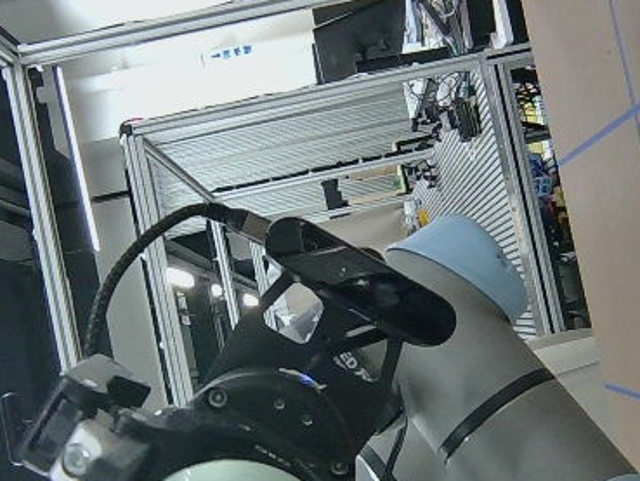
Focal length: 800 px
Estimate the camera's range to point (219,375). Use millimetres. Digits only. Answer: 369
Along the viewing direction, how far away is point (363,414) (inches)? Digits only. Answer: 14.4
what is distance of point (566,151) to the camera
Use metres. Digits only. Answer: 1.379
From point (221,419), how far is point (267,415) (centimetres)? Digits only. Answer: 2.1
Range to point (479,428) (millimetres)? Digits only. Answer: 413
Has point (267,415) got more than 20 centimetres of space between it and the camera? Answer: yes
